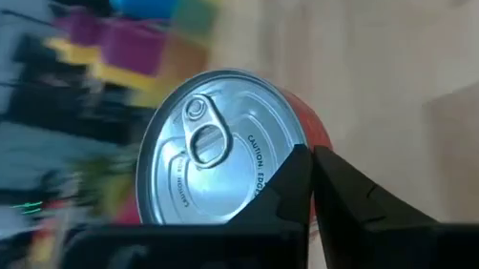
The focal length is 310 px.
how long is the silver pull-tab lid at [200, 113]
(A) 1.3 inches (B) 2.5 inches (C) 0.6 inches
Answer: A
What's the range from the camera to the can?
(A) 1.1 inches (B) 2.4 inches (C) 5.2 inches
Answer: C
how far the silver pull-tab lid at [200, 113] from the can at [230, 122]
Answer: 0.6 inches
